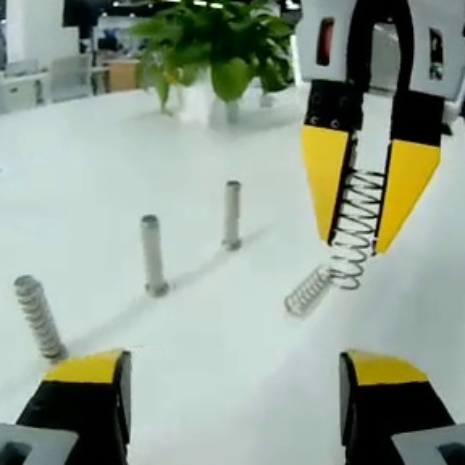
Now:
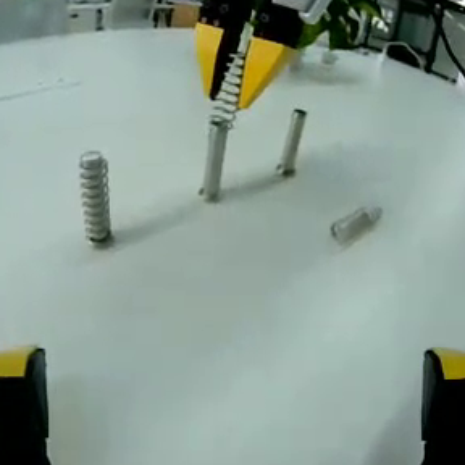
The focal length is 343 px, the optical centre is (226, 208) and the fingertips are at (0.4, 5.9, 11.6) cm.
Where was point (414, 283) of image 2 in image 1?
[381, 339]
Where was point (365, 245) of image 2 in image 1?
[325, 310]
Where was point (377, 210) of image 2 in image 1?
[331, 269]
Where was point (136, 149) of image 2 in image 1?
[79, 246]
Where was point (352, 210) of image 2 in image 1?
[307, 275]
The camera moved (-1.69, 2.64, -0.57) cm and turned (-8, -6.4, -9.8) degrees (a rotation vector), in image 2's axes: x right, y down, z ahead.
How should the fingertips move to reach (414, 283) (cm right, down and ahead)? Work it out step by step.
In image 1: (381, 339)
Lens distortion: too large to triangulate
Depth ≈ 20.7 cm
Right of the camera ≈ 12.9 cm
Down from the camera ≈ 5.2 cm
Offset = (right, down, depth) - fingertips = (12.9, 5.2, 20.7) - (0.4, 5.9, 11.6) = (12.5, -0.7, 9.1) cm
Between the fingers? no
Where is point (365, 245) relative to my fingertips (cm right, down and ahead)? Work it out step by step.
In image 1: (325, 310)
Lens distortion: too large to triangulate
Depth ≈ 23.4 cm
Right of the camera ≈ 10.1 cm
Down from the camera ≈ 2.7 cm
Offset = (right, down, depth) - fingertips = (10.1, 2.7, 23.4) - (0.4, 5.9, 11.6) = (9.7, -3.2, 11.8) cm
Between the fingers? no
